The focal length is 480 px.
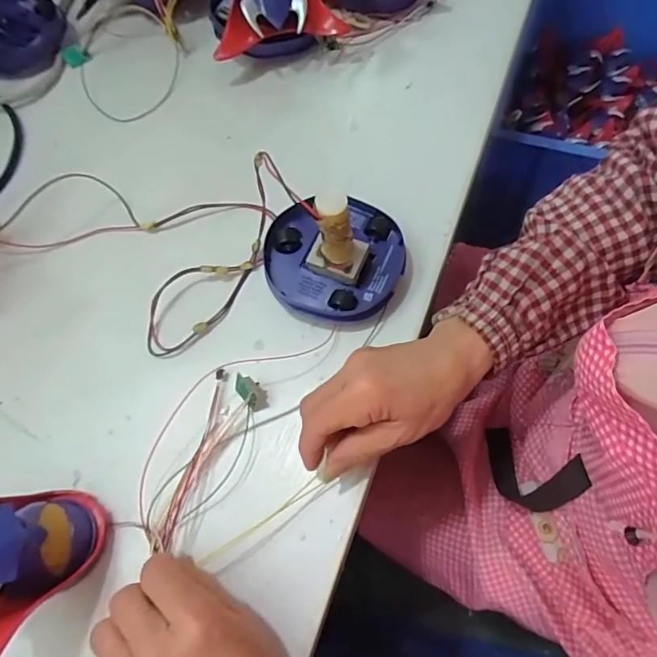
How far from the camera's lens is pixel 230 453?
14.06 inches

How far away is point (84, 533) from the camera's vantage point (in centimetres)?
33.8

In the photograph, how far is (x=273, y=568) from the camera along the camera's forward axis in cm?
32.4

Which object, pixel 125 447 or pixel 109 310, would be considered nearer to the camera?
pixel 125 447

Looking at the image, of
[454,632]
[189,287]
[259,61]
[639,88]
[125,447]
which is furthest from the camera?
[454,632]

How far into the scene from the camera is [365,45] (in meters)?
0.51

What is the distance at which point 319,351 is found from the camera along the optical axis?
37.5 centimetres

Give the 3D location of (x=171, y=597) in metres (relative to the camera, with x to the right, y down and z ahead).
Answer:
(-0.081, 0.144, 0.274)

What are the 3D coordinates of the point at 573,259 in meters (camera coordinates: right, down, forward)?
(0.165, -0.046, 0.297)

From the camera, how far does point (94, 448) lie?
0.37m

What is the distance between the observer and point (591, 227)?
12.19 inches

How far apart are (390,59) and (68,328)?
0.41m

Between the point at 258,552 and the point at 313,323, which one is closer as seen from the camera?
the point at 258,552

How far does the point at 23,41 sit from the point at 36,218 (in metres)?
0.24

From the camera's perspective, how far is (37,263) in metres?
0.44

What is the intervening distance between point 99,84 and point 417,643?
36.06 inches

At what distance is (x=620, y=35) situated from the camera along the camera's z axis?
755mm

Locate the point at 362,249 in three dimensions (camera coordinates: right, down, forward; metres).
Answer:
(0.029, -0.062, 0.372)

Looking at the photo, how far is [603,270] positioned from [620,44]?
0.73 meters

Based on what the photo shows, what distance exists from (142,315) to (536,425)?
353mm

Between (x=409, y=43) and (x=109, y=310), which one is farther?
(x=409, y=43)

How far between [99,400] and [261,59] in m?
0.36

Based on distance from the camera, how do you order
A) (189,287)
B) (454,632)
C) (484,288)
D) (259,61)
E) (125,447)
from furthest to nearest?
1. (454,632)
2. (259,61)
3. (189,287)
4. (125,447)
5. (484,288)
